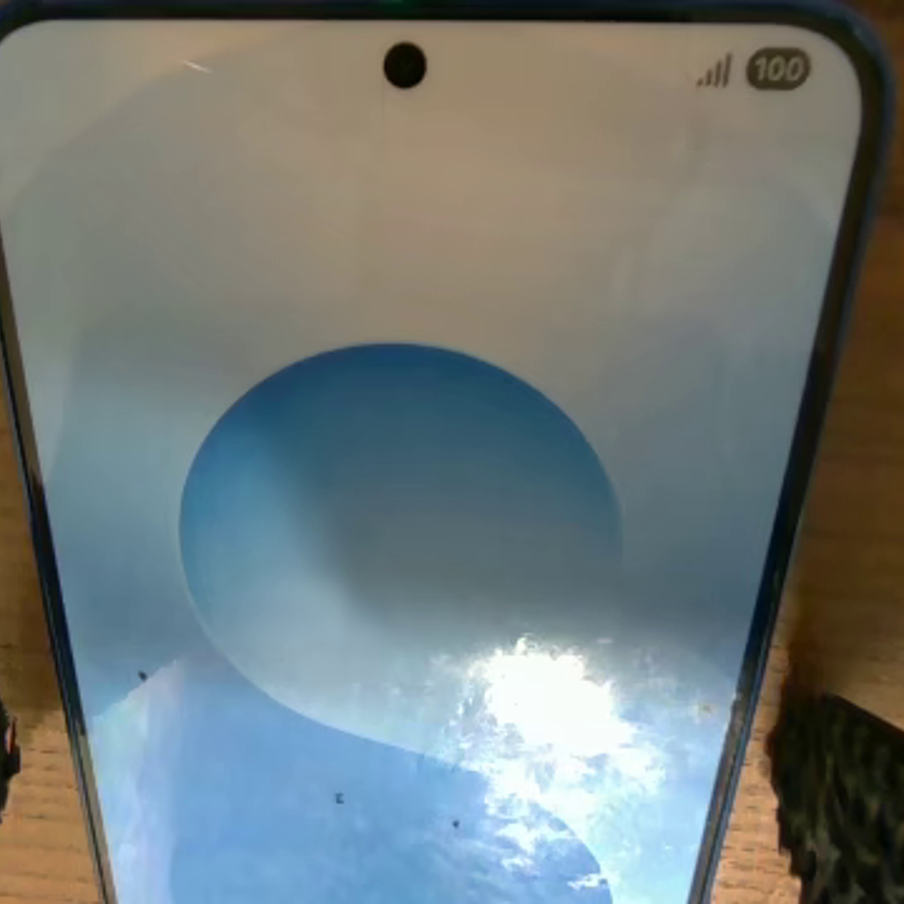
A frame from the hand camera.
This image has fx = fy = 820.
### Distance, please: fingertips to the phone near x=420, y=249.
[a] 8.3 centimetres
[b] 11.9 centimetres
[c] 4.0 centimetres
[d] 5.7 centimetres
d

